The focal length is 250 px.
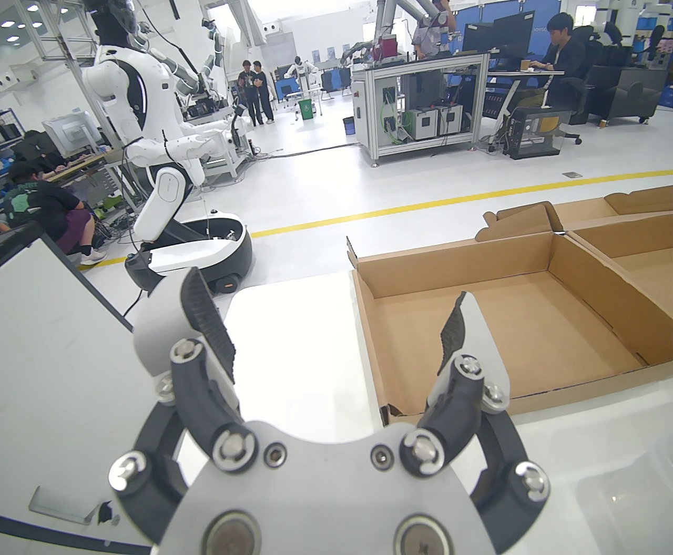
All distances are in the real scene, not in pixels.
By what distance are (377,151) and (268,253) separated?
189.8 cm

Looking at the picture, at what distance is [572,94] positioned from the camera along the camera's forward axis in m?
2.31

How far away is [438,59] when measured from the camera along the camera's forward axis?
237.8 cm

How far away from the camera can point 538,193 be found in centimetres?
190.7

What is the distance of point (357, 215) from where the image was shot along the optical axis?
83.26 inches

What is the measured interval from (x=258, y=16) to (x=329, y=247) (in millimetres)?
5973

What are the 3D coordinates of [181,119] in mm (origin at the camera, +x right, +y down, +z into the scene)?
(-828, -911, 1359)

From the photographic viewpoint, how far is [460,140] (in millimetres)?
2792

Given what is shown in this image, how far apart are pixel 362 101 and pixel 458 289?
3.06 meters

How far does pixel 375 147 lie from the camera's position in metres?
2.84

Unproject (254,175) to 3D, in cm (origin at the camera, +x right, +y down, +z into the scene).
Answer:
(-100.8, -143.2, 339.0)

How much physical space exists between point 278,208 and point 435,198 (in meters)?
1.44

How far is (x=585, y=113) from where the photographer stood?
287.5 cm

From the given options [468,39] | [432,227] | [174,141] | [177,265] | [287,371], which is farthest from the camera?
[468,39]

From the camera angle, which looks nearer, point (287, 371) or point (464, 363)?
point (464, 363)

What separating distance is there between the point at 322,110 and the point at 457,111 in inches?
163.99

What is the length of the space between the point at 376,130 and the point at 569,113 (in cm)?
188.3

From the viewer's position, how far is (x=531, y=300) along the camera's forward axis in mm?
354

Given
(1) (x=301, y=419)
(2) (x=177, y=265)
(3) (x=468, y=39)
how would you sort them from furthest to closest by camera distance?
(3) (x=468, y=39) → (2) (x=177, y=265) → (1) (x=301, y=419)

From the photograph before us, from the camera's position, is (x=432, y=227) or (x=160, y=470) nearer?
(x=160, y=470)

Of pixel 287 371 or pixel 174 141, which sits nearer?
pixel 287 371

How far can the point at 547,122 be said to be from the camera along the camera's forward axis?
89.39 inches

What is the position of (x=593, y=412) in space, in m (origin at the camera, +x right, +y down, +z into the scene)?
(0.274, 0.136, 0.234)
